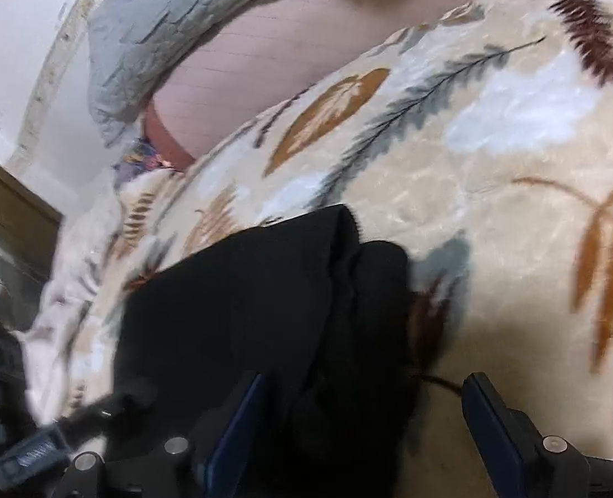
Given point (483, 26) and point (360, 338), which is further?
point (483, 26)

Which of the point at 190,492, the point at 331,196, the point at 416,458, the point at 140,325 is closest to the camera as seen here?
the point at 190,492

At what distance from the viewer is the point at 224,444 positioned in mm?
75

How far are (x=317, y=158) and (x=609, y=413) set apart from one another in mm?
275

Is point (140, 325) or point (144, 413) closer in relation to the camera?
point (144, 413)

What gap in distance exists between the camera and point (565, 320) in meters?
0.10

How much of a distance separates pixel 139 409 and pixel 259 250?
0.375 feet

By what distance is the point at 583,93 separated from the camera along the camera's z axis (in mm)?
138

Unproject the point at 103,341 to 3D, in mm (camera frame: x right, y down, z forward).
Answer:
(-284, 115, 398)

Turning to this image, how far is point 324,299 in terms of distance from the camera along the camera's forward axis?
131 mm

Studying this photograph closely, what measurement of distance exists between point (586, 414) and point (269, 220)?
252 millimetres

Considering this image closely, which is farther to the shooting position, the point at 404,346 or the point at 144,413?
the point at 144,413

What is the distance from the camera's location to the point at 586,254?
0.339 feet

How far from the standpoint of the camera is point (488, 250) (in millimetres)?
138

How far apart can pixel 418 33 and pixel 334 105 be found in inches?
5.72

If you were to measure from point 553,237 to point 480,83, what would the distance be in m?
0.15

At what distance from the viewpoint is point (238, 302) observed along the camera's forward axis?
0.15 meters

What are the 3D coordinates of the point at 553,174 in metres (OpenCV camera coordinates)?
(0.115, -0.040, 0.129)

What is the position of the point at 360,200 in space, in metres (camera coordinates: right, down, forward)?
(0.035, -0.032, 0.219)

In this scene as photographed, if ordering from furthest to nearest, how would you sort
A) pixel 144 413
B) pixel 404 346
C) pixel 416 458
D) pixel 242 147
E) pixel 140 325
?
pixel 242 147 → pixel 140 325 → pixel 144 413 → pixel 404 346 → pixel 416 458

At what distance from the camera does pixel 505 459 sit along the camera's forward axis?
0.06 metres

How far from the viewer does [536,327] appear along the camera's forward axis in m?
0.11

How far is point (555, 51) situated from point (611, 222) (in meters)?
0.16
